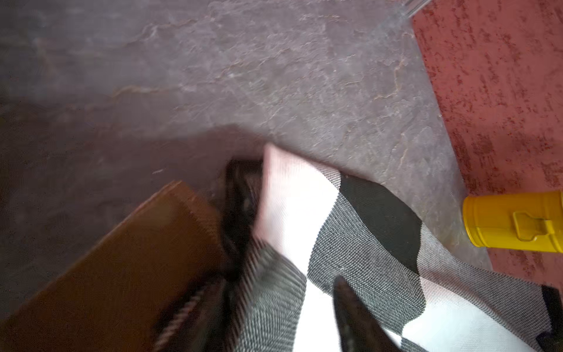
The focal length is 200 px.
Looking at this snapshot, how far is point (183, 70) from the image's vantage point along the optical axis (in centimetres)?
16.2

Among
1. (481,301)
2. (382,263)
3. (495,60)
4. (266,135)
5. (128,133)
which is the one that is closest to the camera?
(128,133)

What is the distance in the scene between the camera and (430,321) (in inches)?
8.68

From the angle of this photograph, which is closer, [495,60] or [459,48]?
[495,60]

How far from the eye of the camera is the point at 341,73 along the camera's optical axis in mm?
268

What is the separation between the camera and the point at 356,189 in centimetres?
21.7

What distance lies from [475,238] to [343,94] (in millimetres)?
366

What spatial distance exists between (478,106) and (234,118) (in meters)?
0.53

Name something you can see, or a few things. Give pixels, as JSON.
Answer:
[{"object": "tan checked cloth", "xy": [122, 268]}]

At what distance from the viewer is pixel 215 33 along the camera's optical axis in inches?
7.20

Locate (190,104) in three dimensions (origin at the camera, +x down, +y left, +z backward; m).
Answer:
(-0.053, 0.072, -0.160)

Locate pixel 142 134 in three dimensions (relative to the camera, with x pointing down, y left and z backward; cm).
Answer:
(-2.6, 9.7, -14.0)

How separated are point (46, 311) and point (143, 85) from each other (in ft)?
0.45

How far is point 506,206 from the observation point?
0.33 metres

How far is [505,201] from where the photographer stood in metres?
0.34

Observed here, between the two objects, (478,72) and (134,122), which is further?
(478,72)

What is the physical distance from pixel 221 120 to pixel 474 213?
1.540ft

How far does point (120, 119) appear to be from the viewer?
0.442ft
